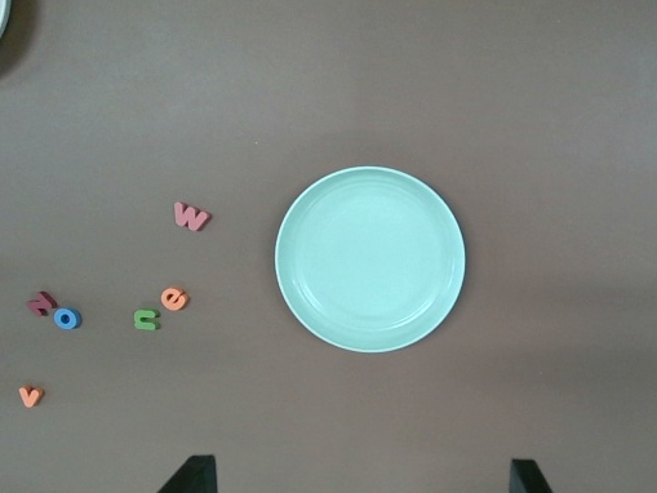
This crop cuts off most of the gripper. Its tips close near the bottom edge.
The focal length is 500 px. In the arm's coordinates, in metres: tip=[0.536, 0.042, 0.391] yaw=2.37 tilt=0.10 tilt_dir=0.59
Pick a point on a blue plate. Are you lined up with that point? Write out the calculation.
Blue plate: at (369, 257)
Spot straight below the gripper: (394, 266)
Error right in the picture ≈ -0.027 m
Error up in the picture ≈ 0.010 m
Picture right, in the arm's axes = (cos(yaw), sin(yaw)) = (cos(2.37), sin(2.37)) = (-0.717, 0.697)
Picture up, in the arm's axes = (-sin(yaw), cos(yaw)) = (-0.697, -0.717)
Move = error right × picture right + error up × picture up = -0.027 × (-0.717, 0.697) + 0.010 × (-0.697, -0.717) = (0.012, -0.026) m
New position = tip + move = (0.536, 0.042) + (0.012, -0.026) = (0.548, 0.016) m
Distance to move = √(0.012² + (-0.026)²) = 0.029 m
Lined up (within 0.02 m)? 0.029 ≥ 0.02, so no
